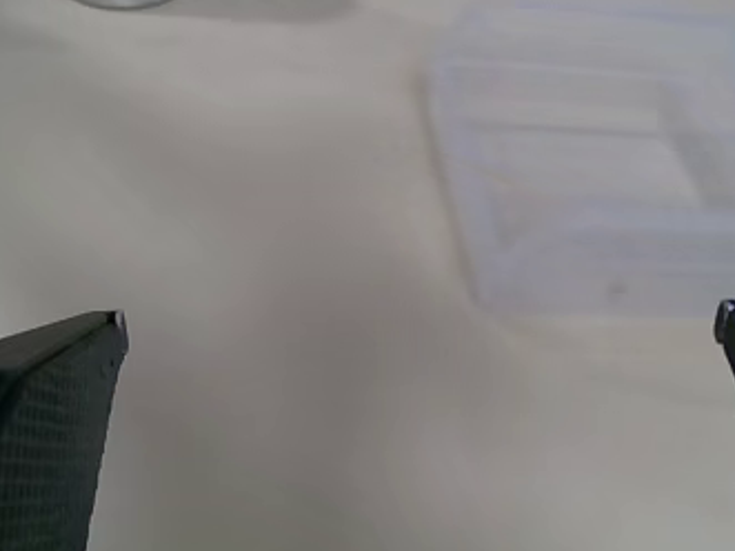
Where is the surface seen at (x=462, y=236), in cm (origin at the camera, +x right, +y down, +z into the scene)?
(2.7, -1.1, 24.7)

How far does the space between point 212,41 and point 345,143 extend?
6.6 cm

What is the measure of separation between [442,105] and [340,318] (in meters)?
0.103

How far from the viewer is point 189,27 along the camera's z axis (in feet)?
0.979

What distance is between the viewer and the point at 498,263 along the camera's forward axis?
241 mm

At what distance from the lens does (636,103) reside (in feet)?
1.015

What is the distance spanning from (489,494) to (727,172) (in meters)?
0.161

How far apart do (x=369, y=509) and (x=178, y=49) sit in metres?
0.176

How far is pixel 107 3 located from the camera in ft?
0.972

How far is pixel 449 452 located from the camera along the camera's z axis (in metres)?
0.194

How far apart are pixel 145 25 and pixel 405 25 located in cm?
9.4

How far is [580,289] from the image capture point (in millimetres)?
239

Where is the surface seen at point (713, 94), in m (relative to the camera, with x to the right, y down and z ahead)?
(0.127, -0.067, 0.320)

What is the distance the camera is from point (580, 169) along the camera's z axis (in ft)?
0.911

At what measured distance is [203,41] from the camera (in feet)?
0.966

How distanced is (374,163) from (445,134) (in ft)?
0.097

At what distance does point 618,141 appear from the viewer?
0.958 feet

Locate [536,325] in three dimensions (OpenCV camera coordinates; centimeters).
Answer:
(4.4, 1.3, 22.7)
